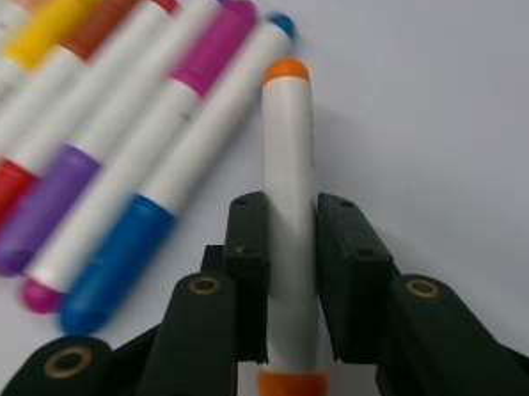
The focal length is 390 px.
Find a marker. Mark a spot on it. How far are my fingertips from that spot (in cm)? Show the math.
Where the fingertips would meet: pixel (282, 218), depth ≈ 11.2 cm
Marker: pixel (141, 226), depth ≈ 12.7 cm
Forward = object depth - fingertip depth = 12.7 - 11.2 = 1.5 cm
Right of the fingertips ≈ -4.5 cm
Down from the fingertips ≈ 0.4 cm
Total distance = sqrt(forward^2 + right^2 + down^2) = sqrt(1.5^2 + (-4.5)^2 + 0.4^2) = 4.8 cm
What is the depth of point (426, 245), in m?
0.132
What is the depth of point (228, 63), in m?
0.150
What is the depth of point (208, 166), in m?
0.145
